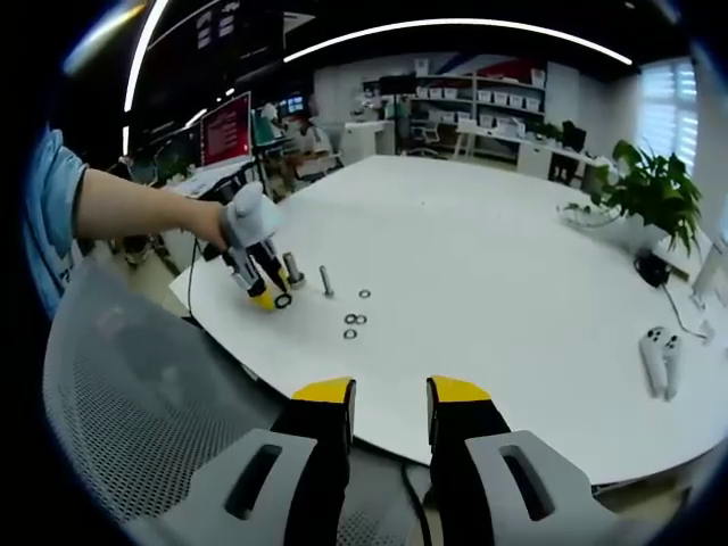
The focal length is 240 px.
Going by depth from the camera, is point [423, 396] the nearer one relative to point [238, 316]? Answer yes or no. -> yes
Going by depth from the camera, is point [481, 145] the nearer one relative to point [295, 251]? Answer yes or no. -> no
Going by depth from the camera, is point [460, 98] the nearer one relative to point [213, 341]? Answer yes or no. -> no
